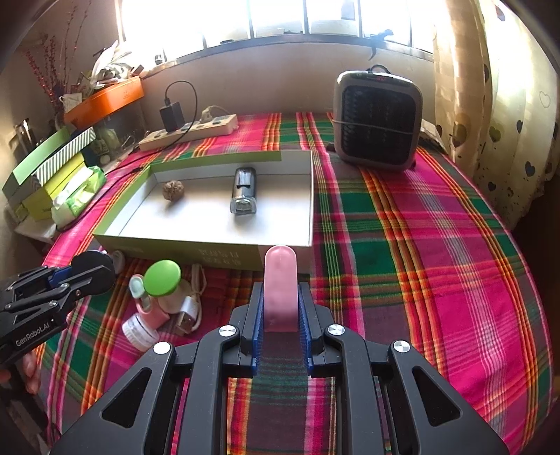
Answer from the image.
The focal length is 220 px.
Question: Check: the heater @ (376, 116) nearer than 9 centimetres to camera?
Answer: no

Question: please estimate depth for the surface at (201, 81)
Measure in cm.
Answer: It's about 46.0 centimetres away.

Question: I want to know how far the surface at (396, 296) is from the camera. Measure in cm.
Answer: 14.6 centimetres from the camera.

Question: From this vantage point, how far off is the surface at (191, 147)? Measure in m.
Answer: The surface at (191, 147) sits about 0.383 metres away.

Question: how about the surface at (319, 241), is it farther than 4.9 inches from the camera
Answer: yes

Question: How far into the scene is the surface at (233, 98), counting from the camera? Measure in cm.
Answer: About 49.2 centimetres.

